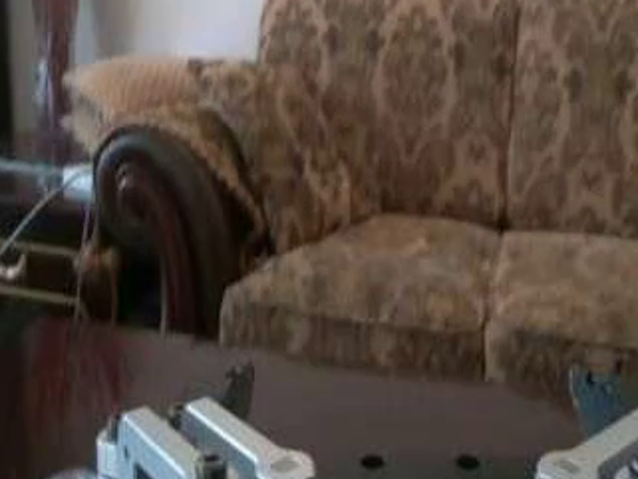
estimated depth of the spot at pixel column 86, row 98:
195 centimetres
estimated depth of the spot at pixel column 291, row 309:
133 centimetres
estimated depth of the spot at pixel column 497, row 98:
178 centimetres
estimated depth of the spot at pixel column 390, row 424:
75 centimetres
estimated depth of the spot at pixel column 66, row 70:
234 centimetres
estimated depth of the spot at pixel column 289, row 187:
151 centimetres
